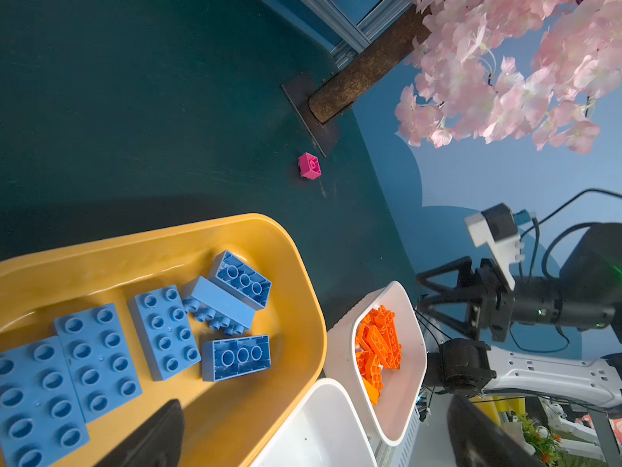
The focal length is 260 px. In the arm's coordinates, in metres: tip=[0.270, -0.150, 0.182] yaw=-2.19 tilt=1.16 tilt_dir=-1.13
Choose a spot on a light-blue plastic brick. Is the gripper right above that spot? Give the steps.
Light-blue plastic brick: pixel (158, 313)
Spot straight below the gripper: (139, 407)
Offset right in the image ~ -0.009 m (measured parallel to the ground, though from here the point appears right of the landing spot)
Offset up in the image ~ 0.060 m
Image right, in the arm's axes = (cos(yaw), sin(yaw)) = (cos(-2.19), sin(-2.19)) = (-0.580, -0.814)
Image up, in the arm's axes = (-sin(yaw), cos(yaw)) = (0.814, -0.580)
Move = offset right * image right + offset up * image up = -0.009 * (-0.580, -0.814) + 0.060 * (0.814, -0.580) = (0.054, -0.027) m
Target = tip + move = (0.270, -0.150) + (0.054, -0.027) = (0.324, -0.177) m
Length of the move = sqrt(0.054**2 + (-0.027)**2) = 0.060 m
Lined up (within 0.02 m)? 0.060 >= 0.02, so no
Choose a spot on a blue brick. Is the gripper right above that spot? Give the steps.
Blue brick: pixel (26, 380)
Spot straight below the gripper: (139, 407)
Offset right in the image ~ -0.066 m
Offset up in the image ~ 0.014 m
Image right, in the arm's axes = (cos(yaw), sin(yaw)) = (cos(-2.19), sin(-2.19)) = (-0.580, -0.814)
Image up, in the arm's axes = (-sin(yaw), cos(yaw)) = (0.814, -0.580)
Move = offset right * image right + offset up * image up = -0.066 * (-0.580, -0.814) + 0.014 * (0.814, -0.580) = (0.050, 0.046) m
Target = tip + move = (0.270, -0.150) + (0.050, 0.046) = (0.320, -0.104) m
Length of the move = sqrt(0.050**2 + 0.046**2) = 0.068 m
Lined up (within 0.02 m)? 0.068 >= 0.02, so no
